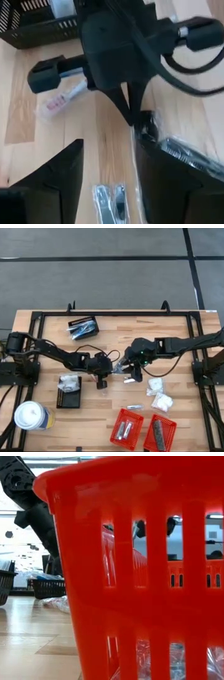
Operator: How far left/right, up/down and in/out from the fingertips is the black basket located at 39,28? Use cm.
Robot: The hand-frame displacement from the fingertips to the black basket located at 39,28 is 8.7 cm left, 6.8 cm up and 22.2 cm forward.
